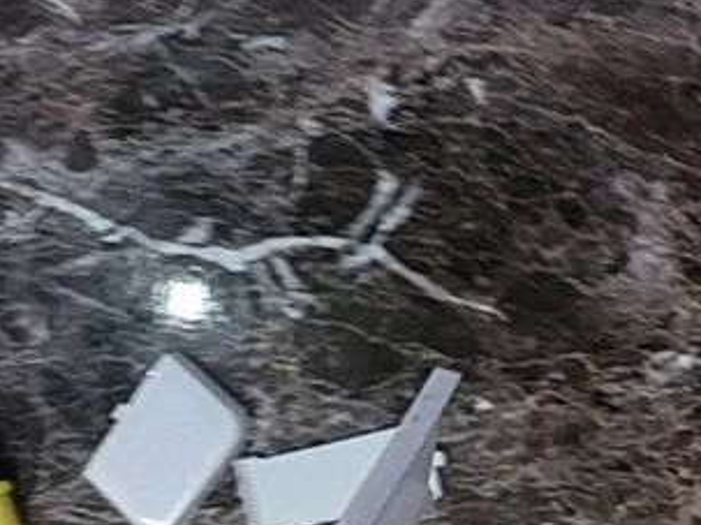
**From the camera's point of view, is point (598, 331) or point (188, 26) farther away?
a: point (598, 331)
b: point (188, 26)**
b

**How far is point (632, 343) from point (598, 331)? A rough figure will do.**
1 centimeter

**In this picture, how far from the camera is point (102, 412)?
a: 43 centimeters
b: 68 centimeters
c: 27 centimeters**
c

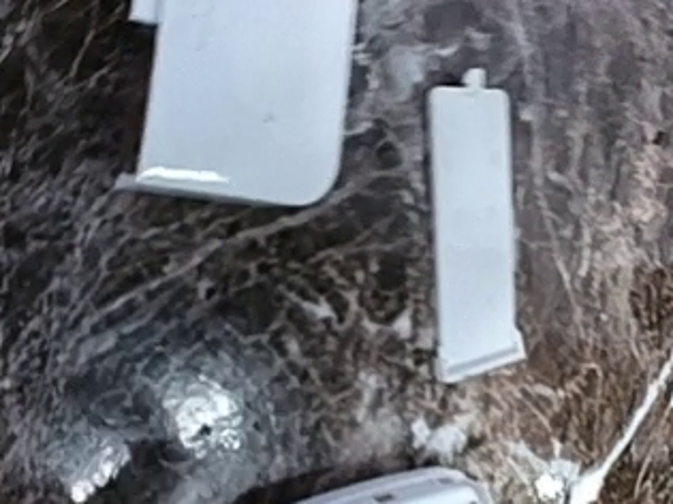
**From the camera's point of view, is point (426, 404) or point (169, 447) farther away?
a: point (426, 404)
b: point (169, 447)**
a

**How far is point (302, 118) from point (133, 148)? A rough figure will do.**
3 centimeters

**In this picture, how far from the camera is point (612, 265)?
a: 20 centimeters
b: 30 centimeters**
a

